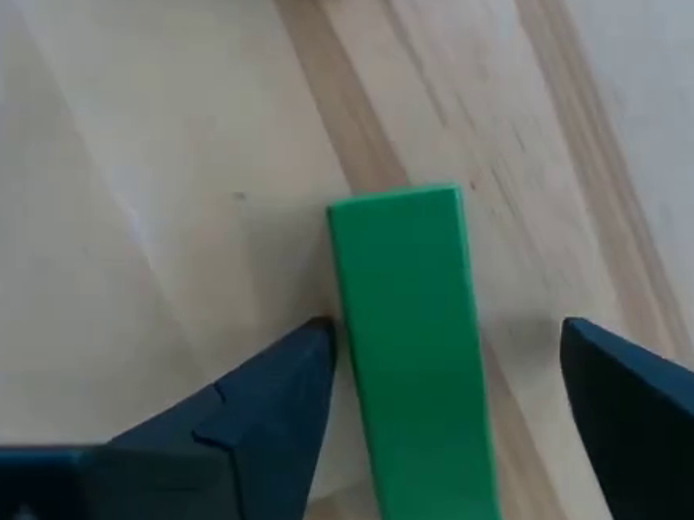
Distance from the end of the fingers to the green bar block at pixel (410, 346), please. Something like 0.020 metres.
